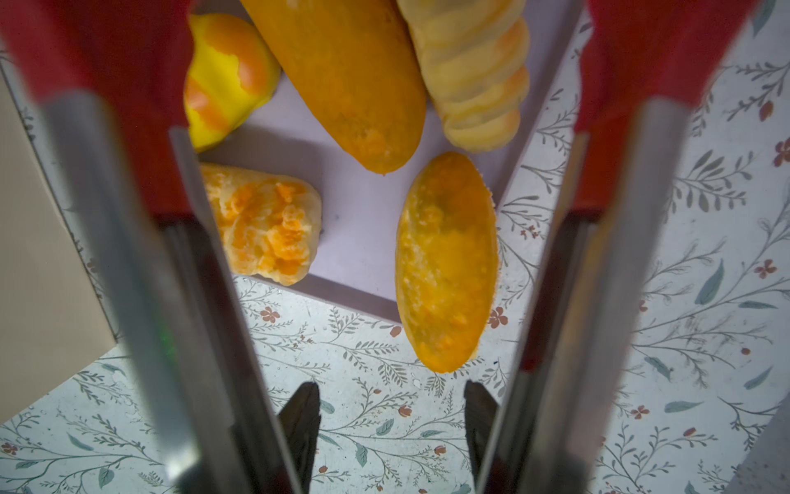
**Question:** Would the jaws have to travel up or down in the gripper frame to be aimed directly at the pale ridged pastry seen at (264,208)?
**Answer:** up

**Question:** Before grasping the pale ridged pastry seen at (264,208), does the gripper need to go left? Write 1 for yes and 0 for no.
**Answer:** 1

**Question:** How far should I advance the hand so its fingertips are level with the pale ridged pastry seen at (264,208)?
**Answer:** 8.1cm

